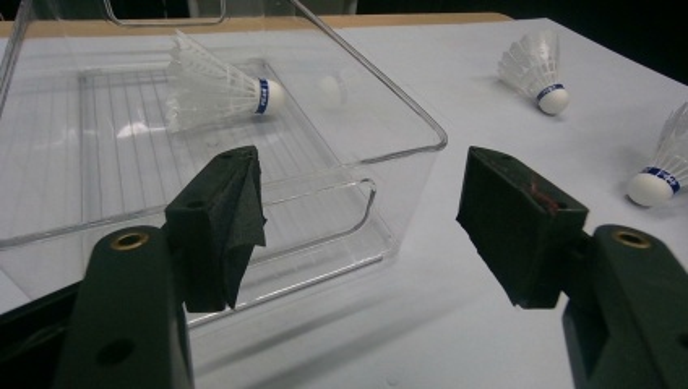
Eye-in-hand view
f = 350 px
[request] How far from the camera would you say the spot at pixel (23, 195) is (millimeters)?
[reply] 131
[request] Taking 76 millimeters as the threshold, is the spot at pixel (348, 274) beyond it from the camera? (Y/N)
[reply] Y
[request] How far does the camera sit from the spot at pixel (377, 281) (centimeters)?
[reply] 18.5
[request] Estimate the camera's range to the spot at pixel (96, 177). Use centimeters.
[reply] 20.8
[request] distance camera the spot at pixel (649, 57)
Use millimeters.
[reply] 626
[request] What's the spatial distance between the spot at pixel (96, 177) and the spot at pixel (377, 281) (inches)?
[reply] 6.9
